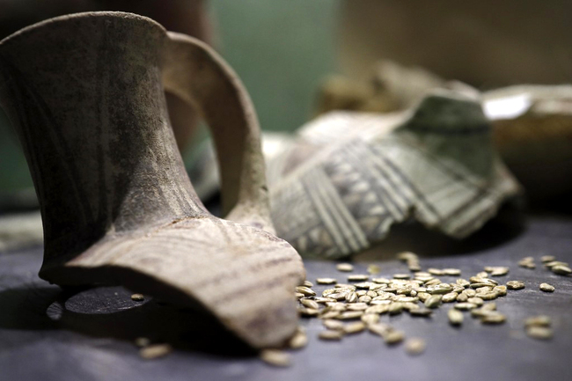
Question: Looking at this photo, what's the depth of the dusty ceramic located at (388, 176) (inches)? Number only.
Answer: 12.7

Question: Looking at this photo, what's the depth of the pottery handle located at (223, 123) (inches)? Number only.
Answer: 11.7

Question: Looking at this photo, what's the depth of the spot at (109, 234) (inches)? Number only.
Answer: 9.3

Question: Looking at this photo, what's the depth of the spot at (480, 123) (inches)? Number only.
Answer: 13.5

